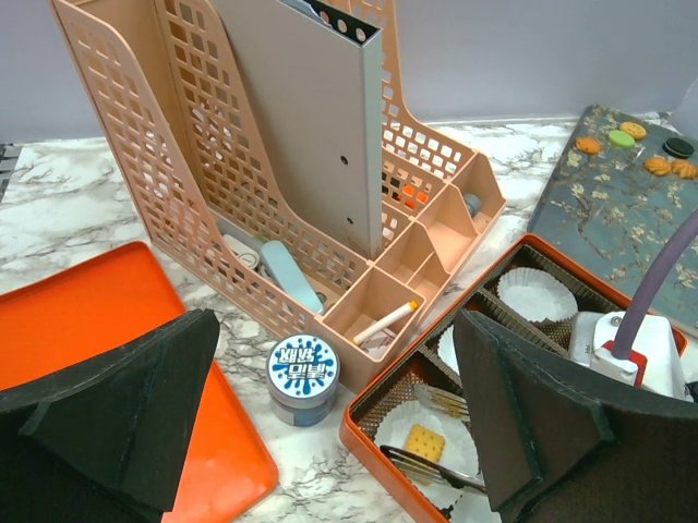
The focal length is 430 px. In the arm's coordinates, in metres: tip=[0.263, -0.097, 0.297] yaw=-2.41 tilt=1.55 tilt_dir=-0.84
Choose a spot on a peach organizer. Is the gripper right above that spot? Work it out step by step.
Peach organizer: at (218, 163)
Spot straight below the gripper: (311, 493)
Error right in the picture ≈ -0.123 m
Error up in the picture ≈ 0.301 m
Picture right, in the arm's axes = (cos(yaw), sin(yaw)) = (cos(-2.41), sin(-2.41)) = (-0.744, -0.668)
Picture up, in the arm's axes = (-sin(yaw), cos(yaw)) = (0.668, -0.744)
Move = error right × picture right + error up × picture up = -0.123 × (-0.744, -0.668) + 0.301 × (0.668, -0.744) = (0.293, -0.142) m
New position = tip + move = (0.263, -0.097) + (0.293, -0.142) = (0.556, -0.239) m
Length of the move = √(0.293² + (-0.142)²) = 0.326 m
Lined up (within 0.02 m)? 0.326 ≥ 0.02, so no
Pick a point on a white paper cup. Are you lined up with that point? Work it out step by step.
White paper cup: at (393, 428)
Spot straight below the gripper: (311, 493)
Error right in the picture ≈ 0.074 m
Error up in the picture ≈ 0.055 m
Picture right, in the arm's axes = (cos(yaw), sin(yaw)) = (cos(-2.41), sin(-2.41)) = (-0.744, -0.668)
Picture up, in the arm's axes = (-sin(yaw), cos(yaw)) = (0.668, -0.744)
Move = error right × picture right + error up × picture up = 0.074 × (-0.744, -0.668) + 0.055 × (0.668, -0.744) = (-0.018, -0.090) m
New position = tip + move = (0.263, -0.097) + (-0.018, -0.090) = (0.245, -0.187) m
Length of the move = √((-0.018)² + (-0.090)²) = 0.092 m
Lined up (within 0.02 m)? 0.092 ≥ 0.02, so no
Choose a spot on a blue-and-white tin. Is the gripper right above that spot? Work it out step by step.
Blue-and-white tin: at (303, 371)
Spot straight below the gripper: (311, 493)
Error right in the picture ≈ -0.014 m
Error up in the picture ≈ 0.081 m
Picture right, in the arm's axes = (cos(yaw), sin(yaw)) = (cos(-2.41), sin(-2.41)) = (-0.744, -0.668)
Picture up, in the arm's axes = (-sin(yaw), cos(yaw)) = (0.668, -0.744)
Move = error right × picture right + error up × picture up = -0.014 × (-0.744, -0.668) + 0.081 × (0.668, -0.744) = (0.065, -0.051) m
New position = tip + move = (0.263, -0.097) + (0.065, -0.051) = (0.328, -0.148) m
Length of the move = √(0.065² + (-0.051)²) = 0.083 m
Lined up (within 0.02 m)? 0.083 ≥ 0.02, so no
